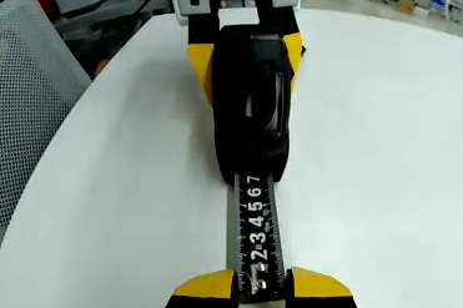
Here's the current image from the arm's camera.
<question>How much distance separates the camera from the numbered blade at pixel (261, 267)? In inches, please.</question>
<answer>~4.5 inches</answer>
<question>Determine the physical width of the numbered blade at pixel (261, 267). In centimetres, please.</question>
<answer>~2.1 centimetres</answer>
